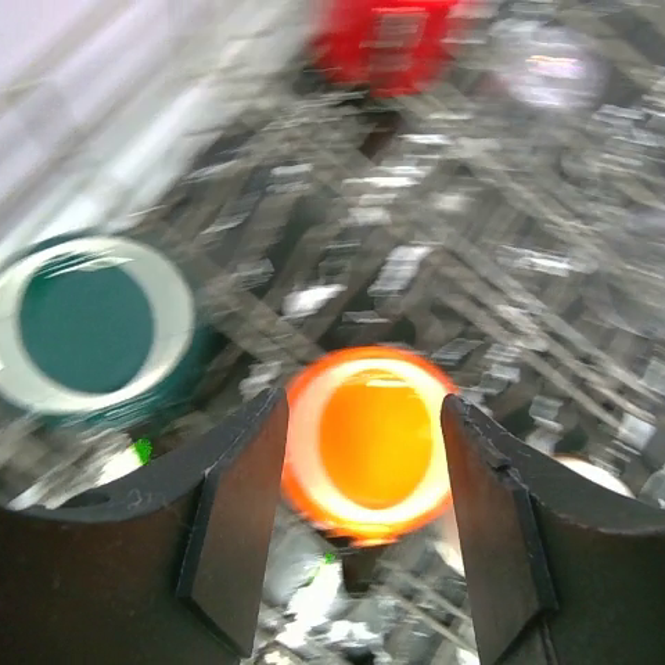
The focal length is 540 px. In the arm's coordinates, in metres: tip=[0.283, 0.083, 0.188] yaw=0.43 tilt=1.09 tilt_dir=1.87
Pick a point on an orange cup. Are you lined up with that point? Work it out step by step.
Orange cup: at (365, 477)
Where the gripper would land, going straight down: (318, 422)
Offset right in the image ≈ 0.020 m
Offset up in the image ≈ -0.023 m
Image right, in the arm's axes = (cos(yaw), sin(yaw)) = (cos(0.43), sin(0.43)) = (0.909, 0.417)
Image up, in the arm's axes = (-sin(yaw), cos(yaw)) = (-0.417, 0.909)
Move = offset right × image right + offset up × image up = 0.020 × (0.909, 0.417) + (-0.023) × (-0.417, 0.909) = (0.028, -0.013) m
New position = tip + move = (0.283, 0.083) + (0.028, -0.013) = (0.311, 0.070) m
Length of the move = √(0.028² + (-0.013)²) = 0.031 m
Lined up (within 0.02 m)? 0.031 ≥ 0.02, so no
